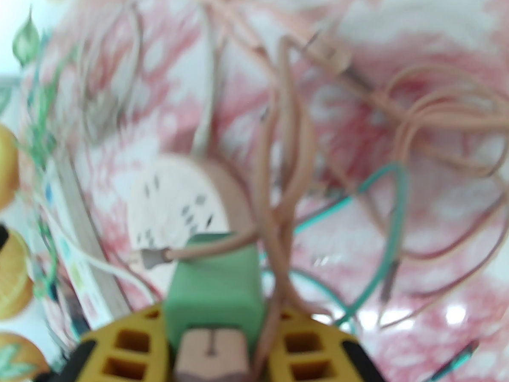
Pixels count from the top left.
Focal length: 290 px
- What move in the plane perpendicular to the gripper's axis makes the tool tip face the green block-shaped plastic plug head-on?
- left by 0.4 cm / up by 3.1 cm
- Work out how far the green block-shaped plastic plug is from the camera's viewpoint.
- 6.4 cm
